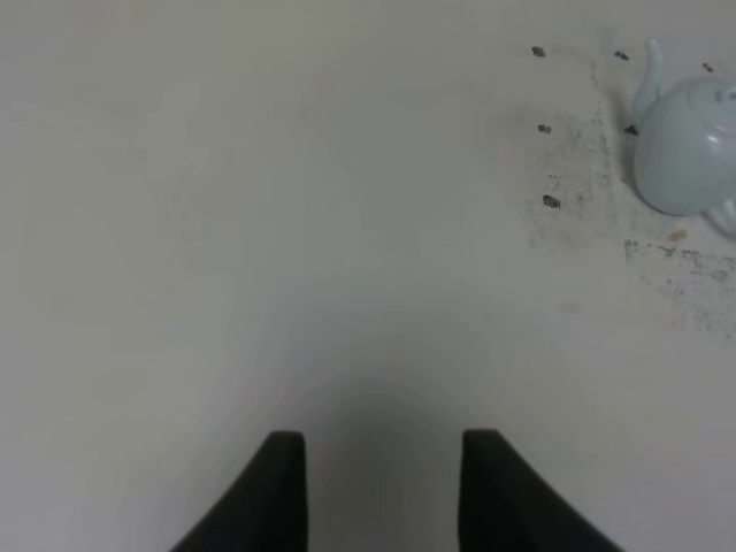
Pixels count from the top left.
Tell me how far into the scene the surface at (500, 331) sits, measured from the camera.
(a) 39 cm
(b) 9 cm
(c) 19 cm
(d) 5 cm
a
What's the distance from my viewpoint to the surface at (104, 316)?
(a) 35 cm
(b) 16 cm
a
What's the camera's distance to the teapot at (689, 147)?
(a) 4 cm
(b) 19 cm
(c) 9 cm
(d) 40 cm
d
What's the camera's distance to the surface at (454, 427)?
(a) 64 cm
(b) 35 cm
b
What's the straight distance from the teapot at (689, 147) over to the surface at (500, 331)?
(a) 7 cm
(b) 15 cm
b
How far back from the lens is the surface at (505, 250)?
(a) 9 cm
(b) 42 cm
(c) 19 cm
b
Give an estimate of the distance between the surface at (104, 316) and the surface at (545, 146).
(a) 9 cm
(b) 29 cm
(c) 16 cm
b
